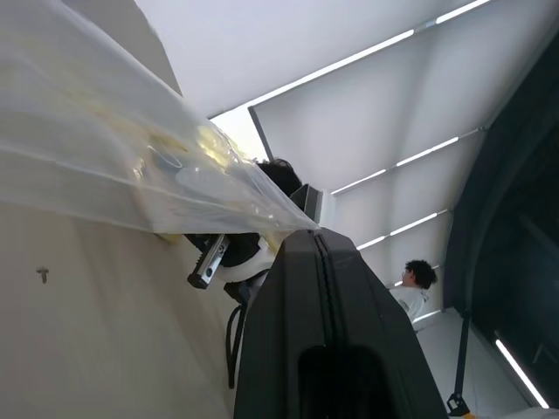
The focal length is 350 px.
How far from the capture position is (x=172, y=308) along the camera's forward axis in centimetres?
30.4

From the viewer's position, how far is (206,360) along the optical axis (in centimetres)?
32.6

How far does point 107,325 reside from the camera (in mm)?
210

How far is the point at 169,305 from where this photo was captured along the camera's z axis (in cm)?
30.0

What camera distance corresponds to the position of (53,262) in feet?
0.61

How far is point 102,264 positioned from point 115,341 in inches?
2.08

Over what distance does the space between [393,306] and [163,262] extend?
0.952 ft

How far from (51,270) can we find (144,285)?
0.10 m

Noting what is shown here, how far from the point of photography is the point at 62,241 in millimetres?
201

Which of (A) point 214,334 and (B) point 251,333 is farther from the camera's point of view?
(A) point 214,334

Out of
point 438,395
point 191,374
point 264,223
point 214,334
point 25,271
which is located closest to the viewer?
point 438,395

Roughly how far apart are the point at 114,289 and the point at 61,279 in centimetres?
4.7

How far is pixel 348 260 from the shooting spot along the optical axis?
0.249ft

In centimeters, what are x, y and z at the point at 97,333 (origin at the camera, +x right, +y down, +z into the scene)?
(-10.6, 7.0, 19.8)

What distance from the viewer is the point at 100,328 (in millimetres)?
203

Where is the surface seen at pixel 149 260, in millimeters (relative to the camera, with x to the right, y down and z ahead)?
(-113, 42, 298)

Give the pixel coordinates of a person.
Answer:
(411, 284)

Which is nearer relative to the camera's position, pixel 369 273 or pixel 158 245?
pixel 369 273
